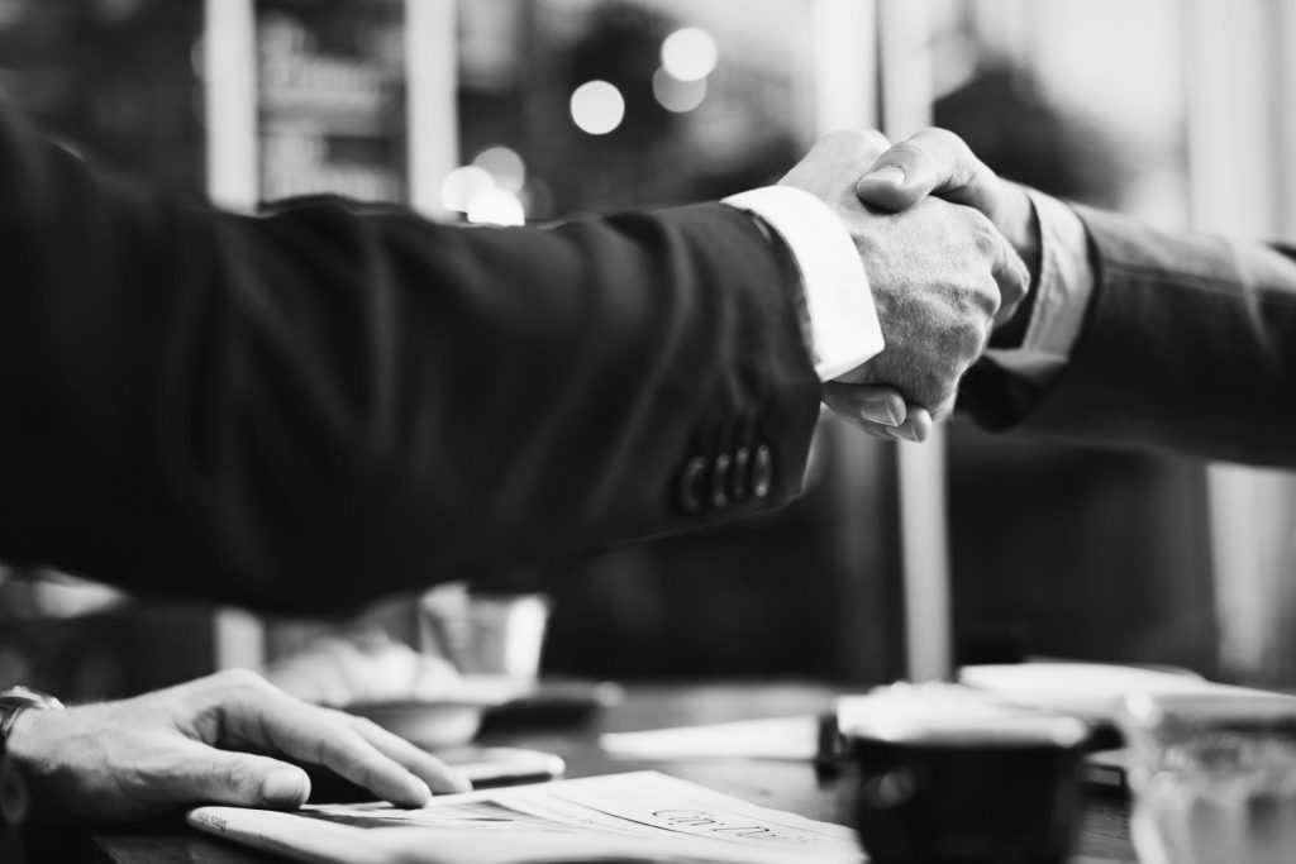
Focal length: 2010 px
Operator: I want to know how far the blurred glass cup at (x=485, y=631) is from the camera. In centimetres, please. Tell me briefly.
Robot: 114.8 cm.
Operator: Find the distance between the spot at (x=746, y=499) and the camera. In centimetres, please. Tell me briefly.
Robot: 73.7 cm or so.
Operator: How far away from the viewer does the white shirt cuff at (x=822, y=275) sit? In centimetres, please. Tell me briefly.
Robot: Approximately 75.0 cm.
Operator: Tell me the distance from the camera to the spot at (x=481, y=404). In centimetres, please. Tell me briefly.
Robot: Close to 66.8 cm.
